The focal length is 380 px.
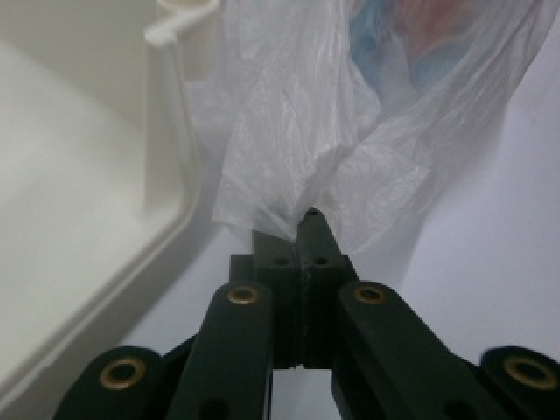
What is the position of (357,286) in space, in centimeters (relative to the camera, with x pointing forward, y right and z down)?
(7.6, 1.5, 1.5)

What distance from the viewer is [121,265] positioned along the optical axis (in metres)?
0.144

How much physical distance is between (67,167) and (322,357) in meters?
0.143

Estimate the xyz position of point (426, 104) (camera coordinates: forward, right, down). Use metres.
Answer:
(0.171, 0.063, -0.046)

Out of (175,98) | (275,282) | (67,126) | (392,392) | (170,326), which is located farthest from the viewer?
(67,126)

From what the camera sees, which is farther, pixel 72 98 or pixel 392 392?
pixel 72 98

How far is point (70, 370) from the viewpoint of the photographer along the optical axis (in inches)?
4.77

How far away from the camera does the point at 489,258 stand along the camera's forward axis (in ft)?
0.598

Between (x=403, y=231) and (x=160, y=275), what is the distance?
0.110m

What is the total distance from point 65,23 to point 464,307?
0.212m

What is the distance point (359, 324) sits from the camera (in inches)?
2.54

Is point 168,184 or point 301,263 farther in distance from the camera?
point 168,184

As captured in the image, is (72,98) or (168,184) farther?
(72,98)

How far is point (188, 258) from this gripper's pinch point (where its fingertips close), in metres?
0.055

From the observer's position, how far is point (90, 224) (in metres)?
0.150

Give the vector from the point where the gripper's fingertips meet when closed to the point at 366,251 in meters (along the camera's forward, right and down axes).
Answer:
(0.057, 0.038, 0.011)

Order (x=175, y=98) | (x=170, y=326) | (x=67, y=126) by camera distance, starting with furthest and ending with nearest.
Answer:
(x=67, y=126) > (x=170, y=326) > (x=175, y=98)

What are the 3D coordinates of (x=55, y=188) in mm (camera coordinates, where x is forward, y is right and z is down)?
(156, -97, -9)

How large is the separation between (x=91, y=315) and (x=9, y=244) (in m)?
0.046

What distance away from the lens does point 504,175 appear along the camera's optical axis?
21.5cm

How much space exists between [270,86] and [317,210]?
0.133 feet

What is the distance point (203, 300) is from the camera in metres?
0.144

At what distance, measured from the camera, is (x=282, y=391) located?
0.131 metres

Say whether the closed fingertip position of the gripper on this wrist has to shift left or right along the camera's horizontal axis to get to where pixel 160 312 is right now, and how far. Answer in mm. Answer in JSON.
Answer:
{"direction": "left", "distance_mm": 45}

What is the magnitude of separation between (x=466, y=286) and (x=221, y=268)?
0.349 feet

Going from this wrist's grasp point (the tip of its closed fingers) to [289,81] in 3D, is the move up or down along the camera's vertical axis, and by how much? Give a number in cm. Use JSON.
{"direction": "up", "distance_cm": 4.7}

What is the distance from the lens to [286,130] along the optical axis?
11.2 cm
